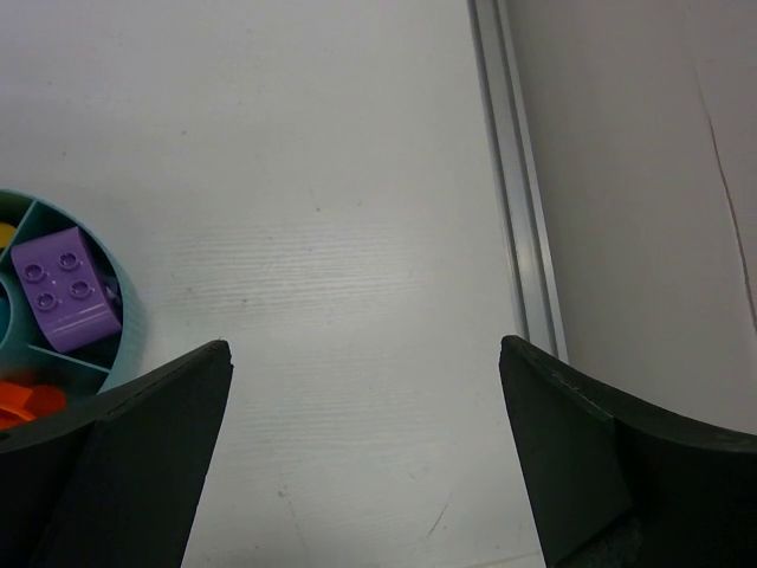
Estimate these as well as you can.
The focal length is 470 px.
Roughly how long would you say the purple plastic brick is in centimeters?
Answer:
5.9 centimetres.
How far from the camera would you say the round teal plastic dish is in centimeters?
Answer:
26.5 centimetres.
